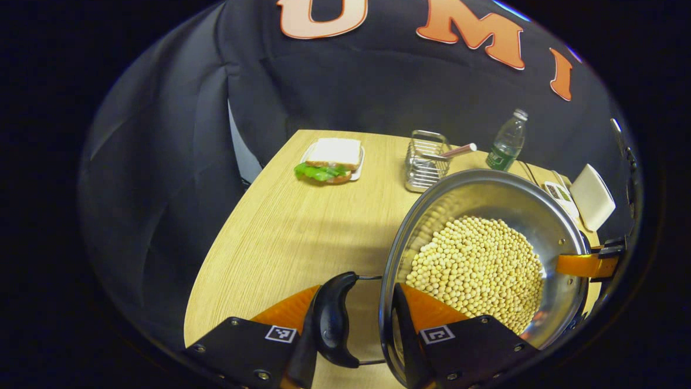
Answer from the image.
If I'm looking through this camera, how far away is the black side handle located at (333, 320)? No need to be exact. It's 8 centimetres away.
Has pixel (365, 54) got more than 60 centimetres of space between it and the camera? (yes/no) no
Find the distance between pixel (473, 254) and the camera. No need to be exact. Somewhere near 15 centimetres.
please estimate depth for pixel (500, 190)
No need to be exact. It's about 16 centimetres away.
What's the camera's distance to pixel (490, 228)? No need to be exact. Somewhere near 17 centimetres.
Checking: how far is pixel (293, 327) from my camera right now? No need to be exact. The depth is 7 centimetres.
